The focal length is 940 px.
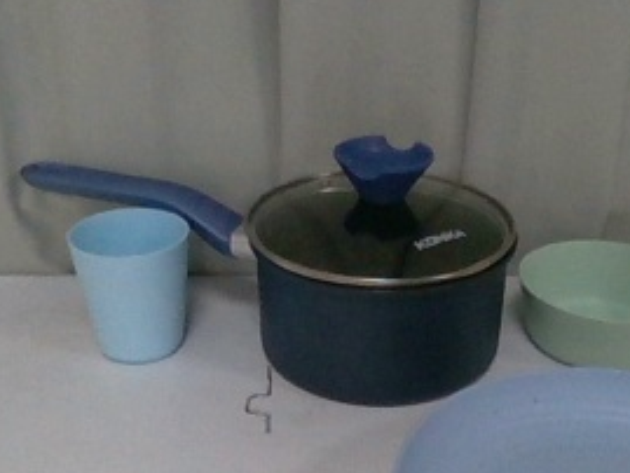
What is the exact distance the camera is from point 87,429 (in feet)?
1.788

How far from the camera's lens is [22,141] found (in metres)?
0.661

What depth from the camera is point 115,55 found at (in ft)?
2.030

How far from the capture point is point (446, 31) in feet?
2.022

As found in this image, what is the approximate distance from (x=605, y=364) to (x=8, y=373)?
38.6 centimetres

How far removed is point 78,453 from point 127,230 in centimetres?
16.1

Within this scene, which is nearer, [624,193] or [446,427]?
[446,427]

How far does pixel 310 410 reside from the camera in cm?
56.3

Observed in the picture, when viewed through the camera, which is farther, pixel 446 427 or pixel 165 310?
pixel 165 310

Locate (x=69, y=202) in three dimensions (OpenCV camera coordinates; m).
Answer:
(-0.176, -0.023, 0.680)

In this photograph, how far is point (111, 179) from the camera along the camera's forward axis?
2.120ft

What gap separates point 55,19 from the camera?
61.2 centimetres

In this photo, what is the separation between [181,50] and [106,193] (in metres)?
0.108

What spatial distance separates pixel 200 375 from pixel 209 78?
0.196 metres

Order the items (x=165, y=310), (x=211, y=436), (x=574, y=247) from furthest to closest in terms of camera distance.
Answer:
(x=574, y=247), (x=165, y=310), (x=211, y=436)

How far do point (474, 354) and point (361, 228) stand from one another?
0.105m

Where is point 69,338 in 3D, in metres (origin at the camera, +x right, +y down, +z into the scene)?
(-0.169, 0.071, 0.640)

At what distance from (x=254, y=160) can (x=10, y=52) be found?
0.174m

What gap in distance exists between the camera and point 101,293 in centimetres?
58.3

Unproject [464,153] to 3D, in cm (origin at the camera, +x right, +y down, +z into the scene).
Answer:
(10.4, -5.6, 66.1)

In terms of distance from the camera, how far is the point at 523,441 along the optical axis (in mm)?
495

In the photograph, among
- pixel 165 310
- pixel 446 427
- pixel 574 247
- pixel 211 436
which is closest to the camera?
pixel 446 427
